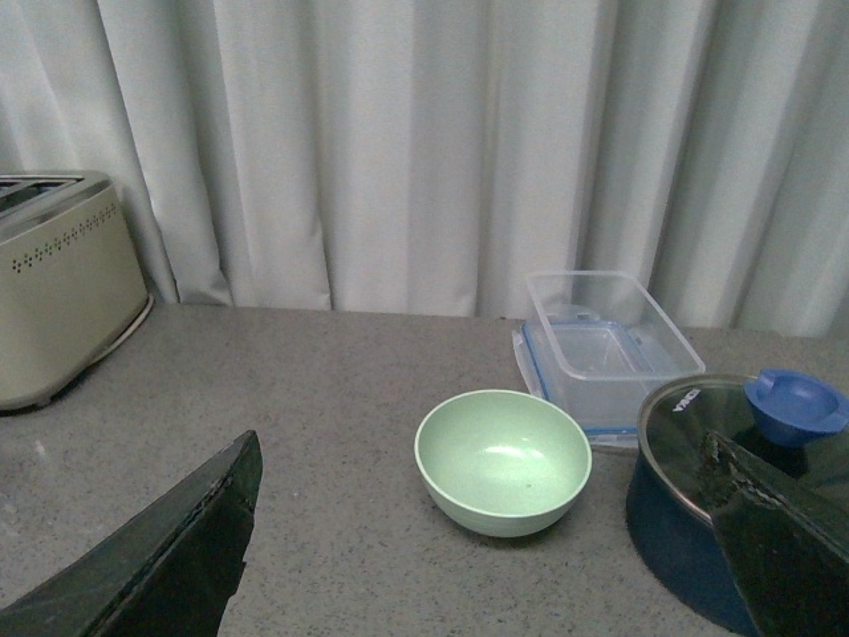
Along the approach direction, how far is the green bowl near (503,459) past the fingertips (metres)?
The green bowl near (503,459): 0.256 m.
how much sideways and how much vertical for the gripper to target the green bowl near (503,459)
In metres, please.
Slide 0.058 m to the right and 0.255 m down.
